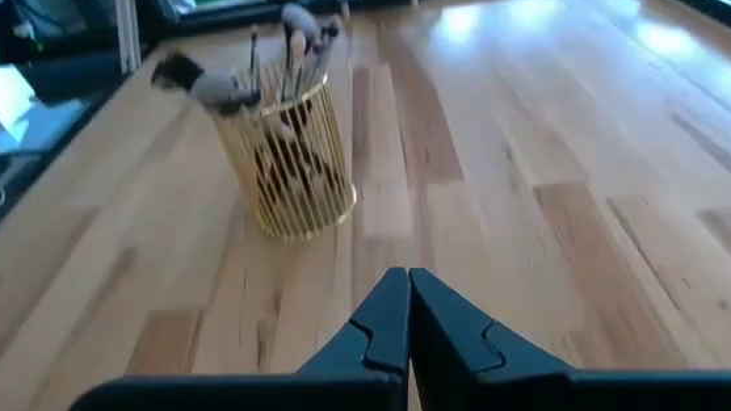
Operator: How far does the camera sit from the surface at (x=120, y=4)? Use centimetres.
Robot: The surface at (x=120, y=4) sits about 62.0 cm away.
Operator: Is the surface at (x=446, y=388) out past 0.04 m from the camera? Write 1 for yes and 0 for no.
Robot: 1
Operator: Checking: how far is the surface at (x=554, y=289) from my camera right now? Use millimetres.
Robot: Roughly 241 mm.
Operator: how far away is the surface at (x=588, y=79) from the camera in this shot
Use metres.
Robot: 0.408 m.
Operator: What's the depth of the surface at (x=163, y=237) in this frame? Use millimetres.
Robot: The depth is 330 mm.
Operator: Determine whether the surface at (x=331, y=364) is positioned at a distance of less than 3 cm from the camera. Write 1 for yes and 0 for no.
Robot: 0
